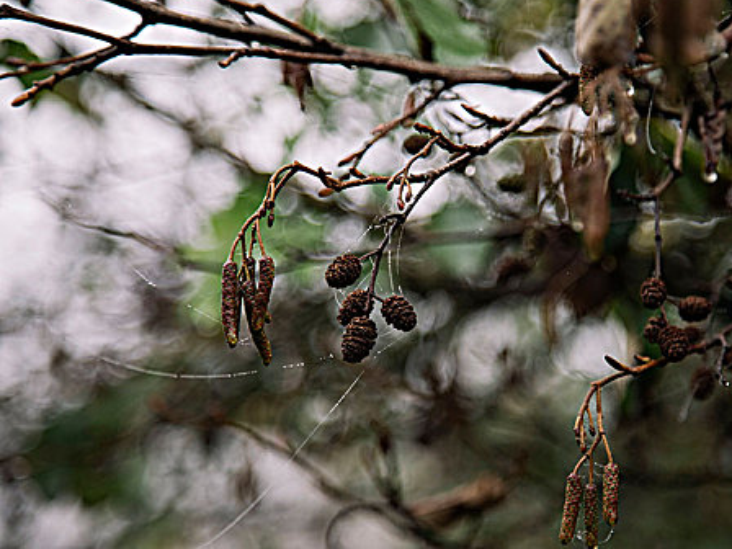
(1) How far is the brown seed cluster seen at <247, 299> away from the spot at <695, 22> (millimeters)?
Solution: About 170 mm, straight-line.
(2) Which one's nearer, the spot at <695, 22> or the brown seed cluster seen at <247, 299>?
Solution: The spot at <695, 22> is closer to the camera.
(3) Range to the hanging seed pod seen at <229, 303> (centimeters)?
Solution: I'd estimate 39.1 cm.
